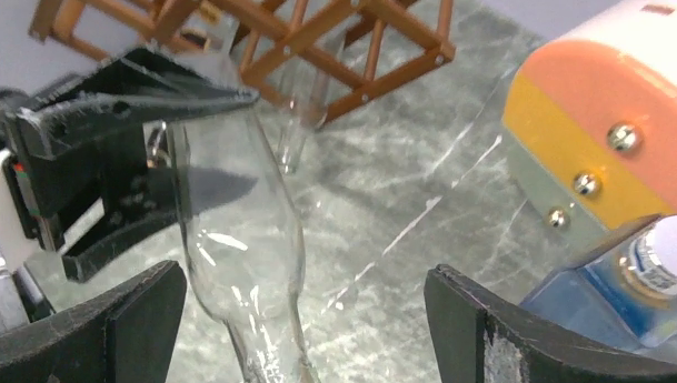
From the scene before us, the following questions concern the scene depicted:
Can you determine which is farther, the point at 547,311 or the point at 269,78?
the point at 269,78

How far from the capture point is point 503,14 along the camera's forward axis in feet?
2.281

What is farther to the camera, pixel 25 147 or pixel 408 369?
pixel 408 369

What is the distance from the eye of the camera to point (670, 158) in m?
0.342

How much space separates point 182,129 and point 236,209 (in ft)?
0.222

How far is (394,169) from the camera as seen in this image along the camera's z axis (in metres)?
0.605

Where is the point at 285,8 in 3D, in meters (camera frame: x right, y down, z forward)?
(-0.081, -0.276, 0.736)

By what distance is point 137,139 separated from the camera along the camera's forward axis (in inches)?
11.94

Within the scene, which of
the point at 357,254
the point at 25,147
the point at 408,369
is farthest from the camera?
the point at 357,254

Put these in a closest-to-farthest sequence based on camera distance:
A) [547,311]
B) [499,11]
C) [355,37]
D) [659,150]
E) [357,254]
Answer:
[547,311] → [659,150] → [357,254] → [355,37] → [499,11]

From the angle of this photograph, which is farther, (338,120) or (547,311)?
(338,120)

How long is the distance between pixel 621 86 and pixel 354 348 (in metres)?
0.347

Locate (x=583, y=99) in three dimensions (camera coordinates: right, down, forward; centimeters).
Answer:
(19.1, -7.2, 38.5)

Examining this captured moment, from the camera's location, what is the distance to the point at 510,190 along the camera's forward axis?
1.885 feet

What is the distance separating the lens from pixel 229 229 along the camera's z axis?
0.221 metres

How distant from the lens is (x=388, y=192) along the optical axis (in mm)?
591

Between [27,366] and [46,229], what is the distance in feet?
0.664

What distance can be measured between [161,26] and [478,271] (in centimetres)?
43.2

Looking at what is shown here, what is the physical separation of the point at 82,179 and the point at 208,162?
0.073 m

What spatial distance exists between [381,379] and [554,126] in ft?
0.981

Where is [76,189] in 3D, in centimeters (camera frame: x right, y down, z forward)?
(-14.1, -0.1, 25.5)

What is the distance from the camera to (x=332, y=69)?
530 mm

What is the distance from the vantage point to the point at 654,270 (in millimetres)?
220
